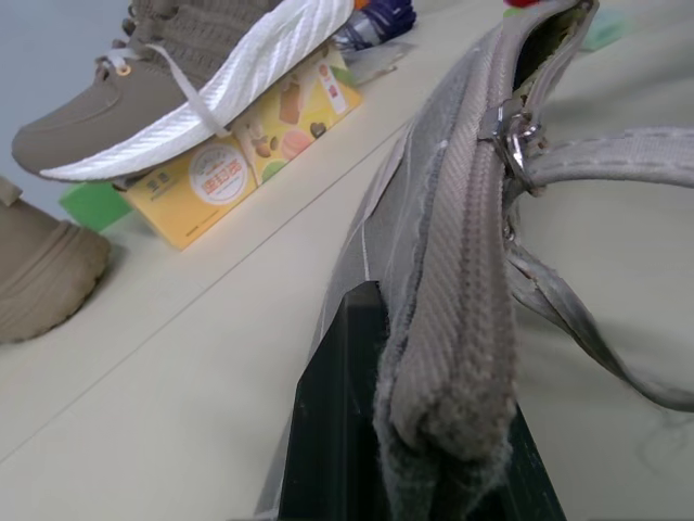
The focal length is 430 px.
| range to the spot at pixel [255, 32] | 0.30 metres |
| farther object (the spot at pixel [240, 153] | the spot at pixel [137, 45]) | the spot at pixel [240, 153] |
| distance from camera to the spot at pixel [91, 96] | 0.28 metres |
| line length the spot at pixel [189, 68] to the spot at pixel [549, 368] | 0.28 metres |
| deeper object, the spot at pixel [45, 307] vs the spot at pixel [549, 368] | the spot at pixel [45, 307] |
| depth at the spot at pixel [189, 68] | 0.28 metres |
